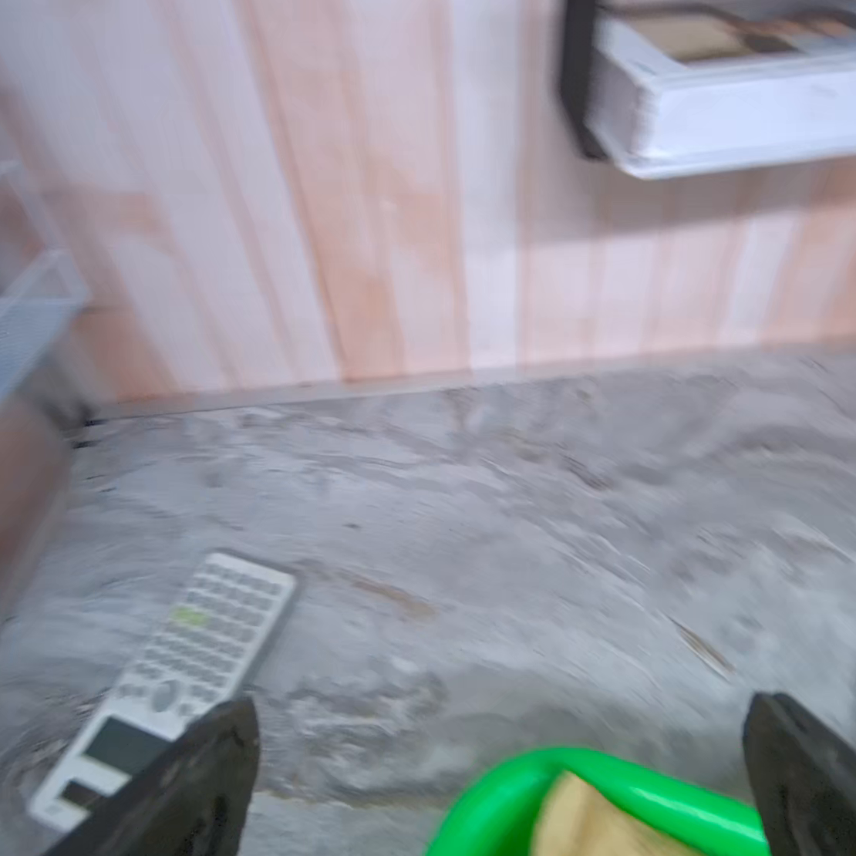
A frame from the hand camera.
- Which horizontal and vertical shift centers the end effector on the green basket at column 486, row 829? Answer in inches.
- Left by 0.3in, down by 6.0in.
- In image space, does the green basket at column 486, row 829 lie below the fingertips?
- Yes.
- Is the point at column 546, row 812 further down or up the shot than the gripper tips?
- Down.
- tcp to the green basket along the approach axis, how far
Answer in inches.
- 2.3in.
